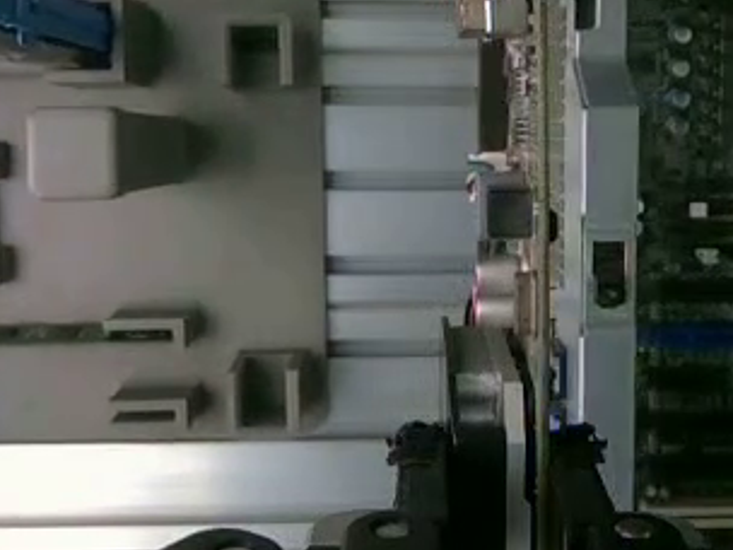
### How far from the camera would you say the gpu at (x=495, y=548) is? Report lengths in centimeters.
14.1 cm.

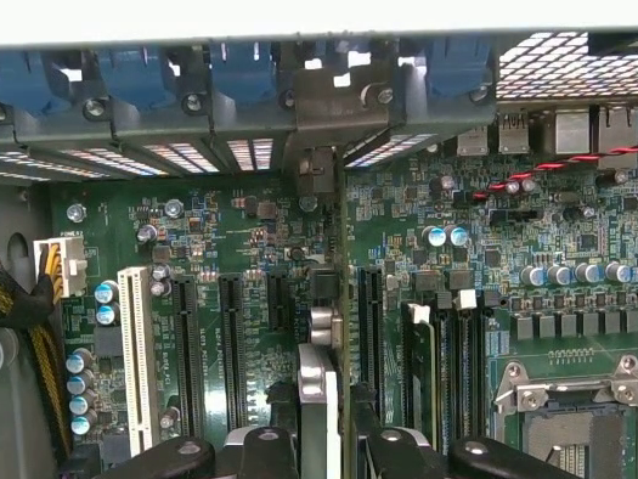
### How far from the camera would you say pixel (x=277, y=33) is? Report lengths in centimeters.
6.1 cm.

